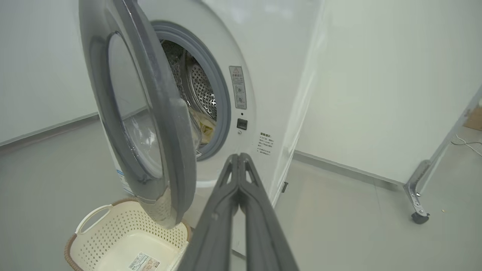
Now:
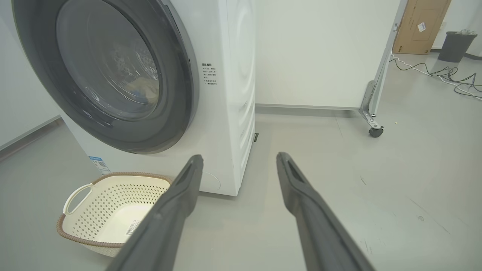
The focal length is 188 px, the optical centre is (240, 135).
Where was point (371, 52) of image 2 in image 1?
[433, 131]
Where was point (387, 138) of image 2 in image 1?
[431, 226]
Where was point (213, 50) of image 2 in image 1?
[278, 124]
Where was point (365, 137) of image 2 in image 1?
[405, 220]
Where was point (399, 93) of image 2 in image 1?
[449, 173]
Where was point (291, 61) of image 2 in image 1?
[340, 117]
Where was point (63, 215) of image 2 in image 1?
[75, 235]
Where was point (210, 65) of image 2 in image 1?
[269, 136]
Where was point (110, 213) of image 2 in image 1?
[117, 239]
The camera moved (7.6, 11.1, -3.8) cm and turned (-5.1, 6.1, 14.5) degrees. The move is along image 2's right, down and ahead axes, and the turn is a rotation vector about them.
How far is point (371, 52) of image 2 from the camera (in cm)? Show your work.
Same point in image 1: (433, 131)
Lens distortion: too large to triangulate
Depth by eye ≈ 87.9 cm
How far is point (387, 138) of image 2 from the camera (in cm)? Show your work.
Same point in image 1: (431, 226)
Lens distortion: too large to triangulate
Depth by eye ≈ 91.7 cm
